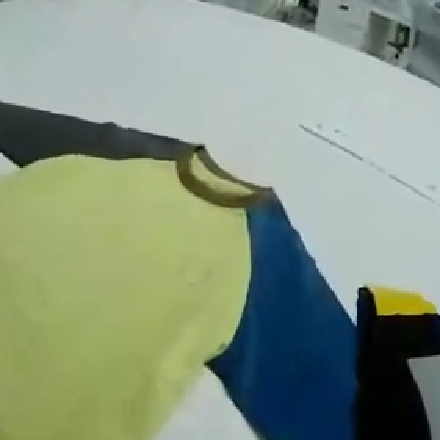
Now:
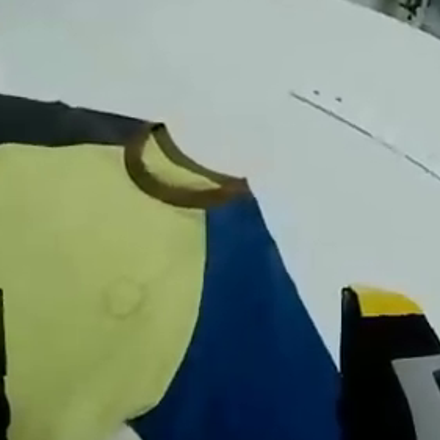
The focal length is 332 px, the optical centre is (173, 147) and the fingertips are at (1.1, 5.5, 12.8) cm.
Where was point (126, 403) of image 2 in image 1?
[203, 353]
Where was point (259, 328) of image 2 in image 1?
[294, 295]
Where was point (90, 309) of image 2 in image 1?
[164, 283]
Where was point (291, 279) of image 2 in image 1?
[314, 263]
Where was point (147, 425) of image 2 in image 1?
[222, 366]
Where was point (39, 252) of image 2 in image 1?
[116, 241]
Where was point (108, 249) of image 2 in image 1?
[174, 238]
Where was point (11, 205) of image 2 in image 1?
[85, 204]
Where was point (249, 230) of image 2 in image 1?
[279, 226]
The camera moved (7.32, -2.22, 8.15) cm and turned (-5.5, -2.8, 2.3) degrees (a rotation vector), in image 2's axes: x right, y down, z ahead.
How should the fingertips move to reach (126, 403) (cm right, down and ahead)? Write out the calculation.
Same point in image 1: (203, 353)
Lens distortion: too large to triangulate
Depth ≈ 16.3 cm
Right of the camera ≈ -3.0 cm
Down from the camera ≈ 16.2 cm
From the fingertips = (right, down, depth) - fingertips = (-3.0, 16.2, 16.3) - (1.1, 5.5, 12.8) = (-4.1, 10.7, 3.5) cm
Is that point where the fingertips would close? no
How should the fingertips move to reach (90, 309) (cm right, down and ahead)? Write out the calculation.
Same point in image 1: (164, 283)
Lens distortion: too large to triangulate
Depth ≈ 21.9 cm
Right of the camera ≈ -6.2 cm
Down from the camera ≈ 11.9 cm
From the fingertips = (right, down, depth) - fingertips = (-6.2, 11.9, 21.9) - (1.1, 5.5, 12.8) = (-7.3, 6.4, 9.1) cm
Is that point where the fingertips would close? no
